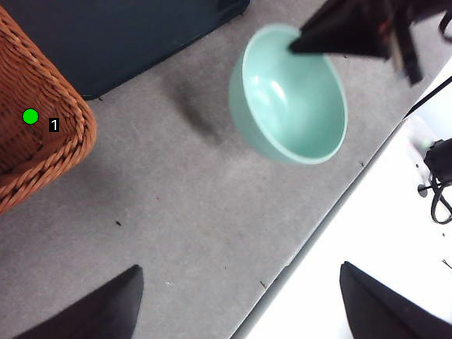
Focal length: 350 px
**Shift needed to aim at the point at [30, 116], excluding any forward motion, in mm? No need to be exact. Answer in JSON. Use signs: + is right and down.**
{"right_mm": -179, "down_mm": -22}

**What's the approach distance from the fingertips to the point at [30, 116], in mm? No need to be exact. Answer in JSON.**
{"value_mm": 196}

